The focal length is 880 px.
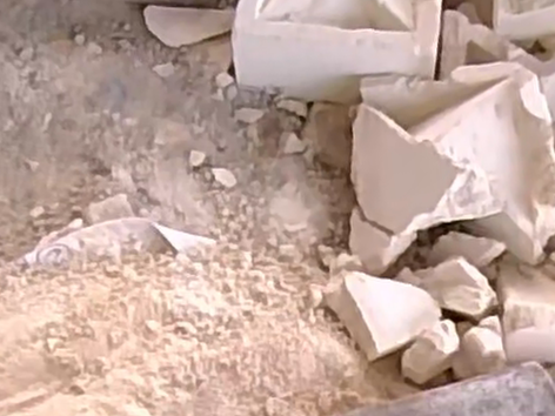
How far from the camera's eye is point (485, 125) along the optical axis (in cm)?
78.8

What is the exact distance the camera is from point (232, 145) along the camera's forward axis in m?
0.867

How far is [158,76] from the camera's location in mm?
902

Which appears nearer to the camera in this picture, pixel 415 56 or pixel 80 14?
pixel 415 56

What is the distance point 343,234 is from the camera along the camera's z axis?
0.826m

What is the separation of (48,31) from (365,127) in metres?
0.368

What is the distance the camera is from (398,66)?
2.713 ft

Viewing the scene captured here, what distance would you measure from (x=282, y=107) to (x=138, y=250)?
0.238 meters

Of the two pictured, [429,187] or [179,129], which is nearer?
[429,187]

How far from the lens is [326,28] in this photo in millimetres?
828

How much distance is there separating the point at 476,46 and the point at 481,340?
328 millimetres

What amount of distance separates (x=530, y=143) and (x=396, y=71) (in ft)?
0.468

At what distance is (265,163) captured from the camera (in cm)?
85.3

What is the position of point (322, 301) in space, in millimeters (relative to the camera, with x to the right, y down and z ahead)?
(38, 78, 739)

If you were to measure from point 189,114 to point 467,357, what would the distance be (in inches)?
14.20

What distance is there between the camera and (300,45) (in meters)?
0.834

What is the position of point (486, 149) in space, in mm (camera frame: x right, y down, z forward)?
(184, -52, 782)

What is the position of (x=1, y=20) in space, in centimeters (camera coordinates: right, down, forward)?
(-30.0, -20.4, 93.0)

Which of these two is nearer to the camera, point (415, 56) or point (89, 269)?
point (89, 269)

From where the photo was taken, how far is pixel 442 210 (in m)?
0.759

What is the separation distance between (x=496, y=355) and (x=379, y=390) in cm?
9.7

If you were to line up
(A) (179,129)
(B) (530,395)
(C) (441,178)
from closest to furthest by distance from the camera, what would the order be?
(B) (530,395) → (C) (441,178) → (A) (179,129)

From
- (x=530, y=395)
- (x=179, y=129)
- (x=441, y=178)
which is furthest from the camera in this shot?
(x=179, y=129)
